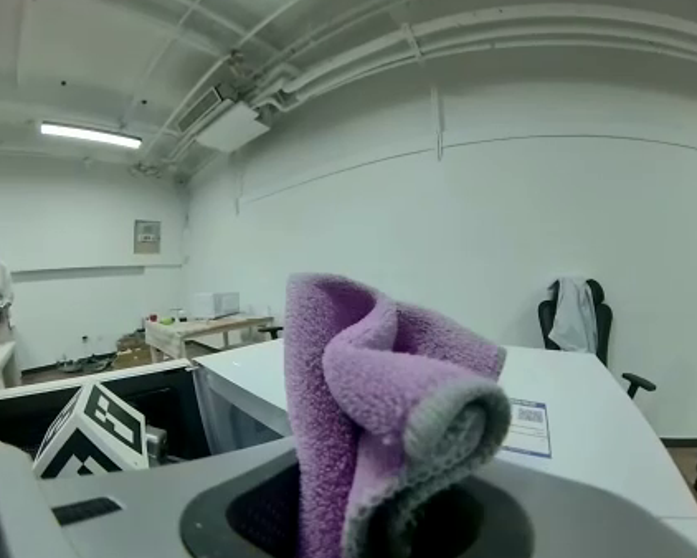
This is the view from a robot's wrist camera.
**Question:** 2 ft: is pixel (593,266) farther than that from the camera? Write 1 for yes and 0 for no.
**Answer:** 1

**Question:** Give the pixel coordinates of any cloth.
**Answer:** (362,390)

